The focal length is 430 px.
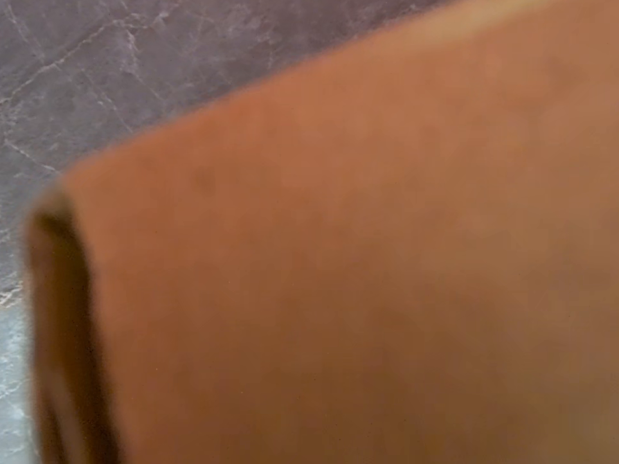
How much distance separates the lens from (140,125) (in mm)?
146

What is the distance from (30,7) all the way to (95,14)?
2.2 cm

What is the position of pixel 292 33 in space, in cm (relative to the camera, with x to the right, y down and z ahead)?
(-0.7, -6.5, 15.1)

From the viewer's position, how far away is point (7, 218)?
14.1 cm

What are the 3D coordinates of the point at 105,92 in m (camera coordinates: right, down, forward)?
(-0.072, -0.046, 0.143)

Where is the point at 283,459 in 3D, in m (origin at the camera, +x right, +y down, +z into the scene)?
(-0.009, 0.062, 0.129)

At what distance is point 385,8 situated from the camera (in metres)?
0.156

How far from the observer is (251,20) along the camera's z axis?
0.149 m

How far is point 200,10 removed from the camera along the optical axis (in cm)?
14.6

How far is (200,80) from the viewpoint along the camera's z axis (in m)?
0.148

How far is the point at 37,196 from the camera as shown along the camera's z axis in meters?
0.142

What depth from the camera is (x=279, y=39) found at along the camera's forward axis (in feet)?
0.495

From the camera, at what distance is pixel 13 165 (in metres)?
0.140
